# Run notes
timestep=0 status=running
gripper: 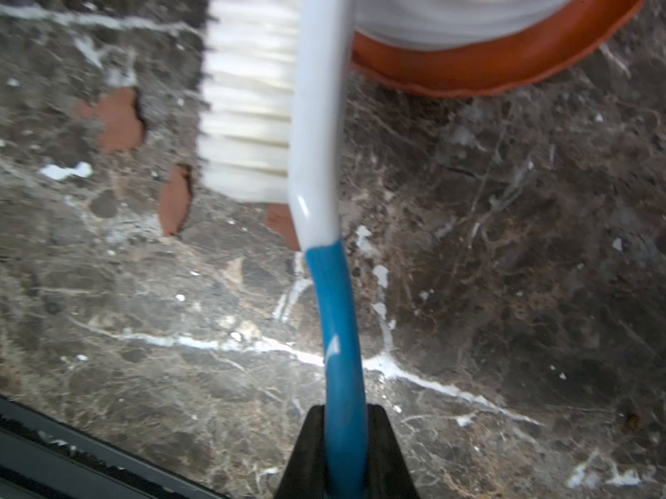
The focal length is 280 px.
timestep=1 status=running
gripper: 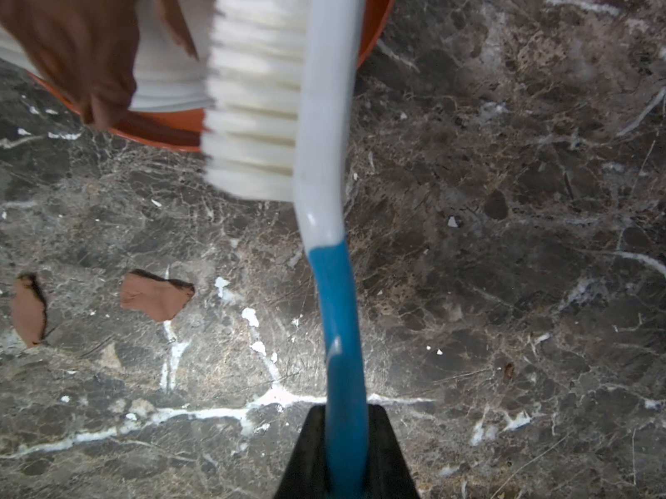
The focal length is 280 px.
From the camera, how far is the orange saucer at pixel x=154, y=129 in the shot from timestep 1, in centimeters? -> 15.8
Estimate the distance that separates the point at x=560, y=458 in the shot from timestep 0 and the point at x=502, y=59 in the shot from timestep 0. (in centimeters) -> 22.0
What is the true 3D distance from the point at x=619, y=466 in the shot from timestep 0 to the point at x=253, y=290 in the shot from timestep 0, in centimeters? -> 24.2
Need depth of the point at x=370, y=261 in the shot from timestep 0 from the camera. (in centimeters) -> 16.3
